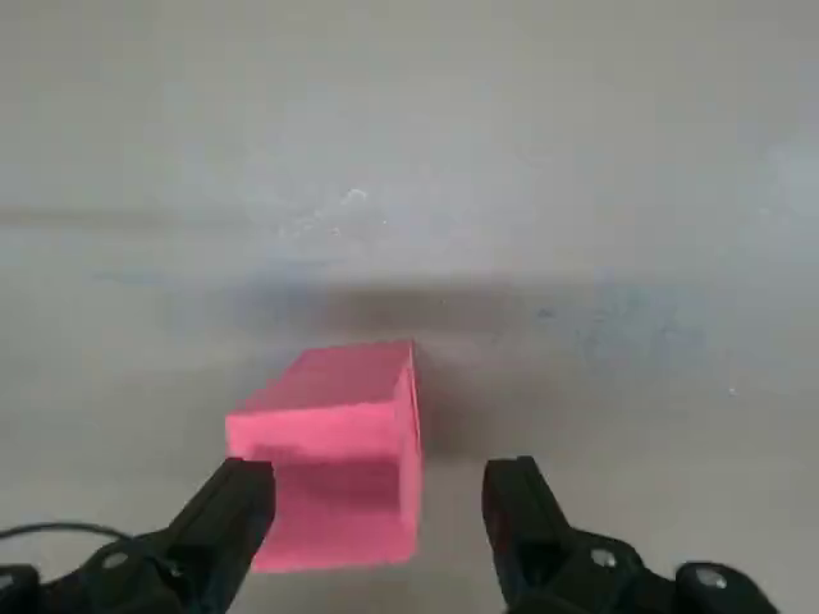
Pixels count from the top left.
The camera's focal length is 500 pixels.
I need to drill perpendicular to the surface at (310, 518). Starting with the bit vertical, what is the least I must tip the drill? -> 3°.
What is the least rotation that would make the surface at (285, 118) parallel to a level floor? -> 0°.
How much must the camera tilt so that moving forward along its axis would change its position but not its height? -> 83°.
